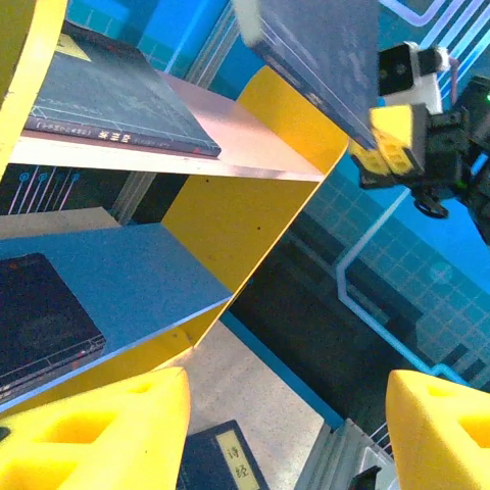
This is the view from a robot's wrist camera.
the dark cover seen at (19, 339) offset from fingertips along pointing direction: 210 millimetres
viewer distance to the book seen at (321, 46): 218 millimetres
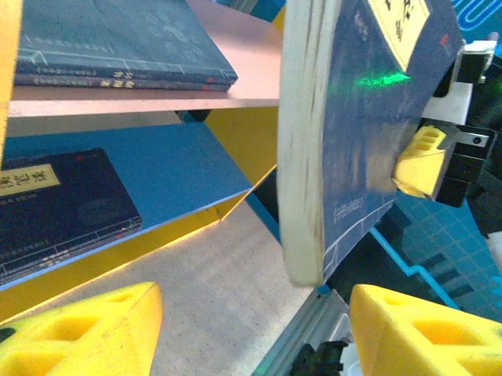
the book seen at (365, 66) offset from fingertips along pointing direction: 45 millimetres
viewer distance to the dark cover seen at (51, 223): 355 millimetres
